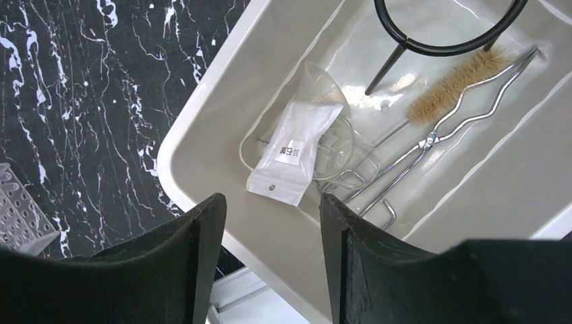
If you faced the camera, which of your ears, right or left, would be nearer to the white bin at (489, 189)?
left
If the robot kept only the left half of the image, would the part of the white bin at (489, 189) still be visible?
no
